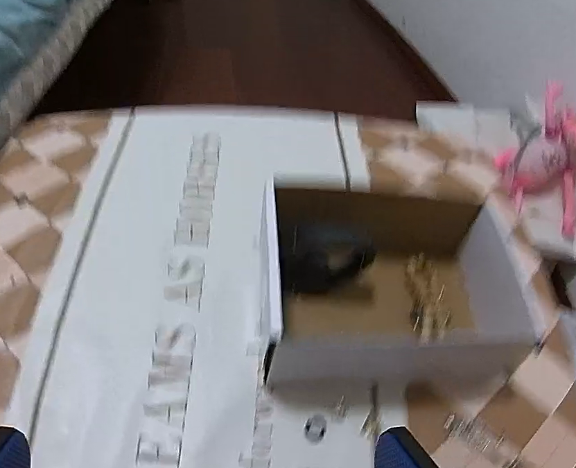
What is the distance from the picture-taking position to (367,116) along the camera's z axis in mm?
1344

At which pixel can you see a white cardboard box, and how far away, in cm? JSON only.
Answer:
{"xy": [396, 352], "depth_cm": 23.5}

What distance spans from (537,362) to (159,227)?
34.2cm

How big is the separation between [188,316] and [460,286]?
0.225 meters

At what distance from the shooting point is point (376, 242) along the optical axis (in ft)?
1.126

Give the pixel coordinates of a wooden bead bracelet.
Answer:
[426, 292]

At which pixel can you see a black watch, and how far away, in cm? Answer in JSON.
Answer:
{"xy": [326, 256], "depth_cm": 29.1}

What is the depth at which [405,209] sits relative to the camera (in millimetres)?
319

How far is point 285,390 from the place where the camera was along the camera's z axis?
266mm

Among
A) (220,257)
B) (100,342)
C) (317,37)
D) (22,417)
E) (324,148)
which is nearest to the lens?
(22,417)

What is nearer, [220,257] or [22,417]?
[22,417]

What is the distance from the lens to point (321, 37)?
1746 millimetres

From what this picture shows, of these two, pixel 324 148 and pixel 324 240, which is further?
pixel 324 148

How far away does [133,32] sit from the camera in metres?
1.654

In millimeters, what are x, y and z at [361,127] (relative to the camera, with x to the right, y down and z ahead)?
(87, -123, 476)

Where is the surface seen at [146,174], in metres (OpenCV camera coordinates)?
(-0.131, -0.059, 0.385)

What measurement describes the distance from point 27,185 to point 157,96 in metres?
1.023

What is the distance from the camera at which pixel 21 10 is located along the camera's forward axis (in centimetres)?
49.8

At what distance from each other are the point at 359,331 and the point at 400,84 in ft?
4.780

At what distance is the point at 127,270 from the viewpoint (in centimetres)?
31.1

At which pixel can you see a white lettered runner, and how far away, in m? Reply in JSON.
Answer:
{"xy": [140, 389], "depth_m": 0.250}
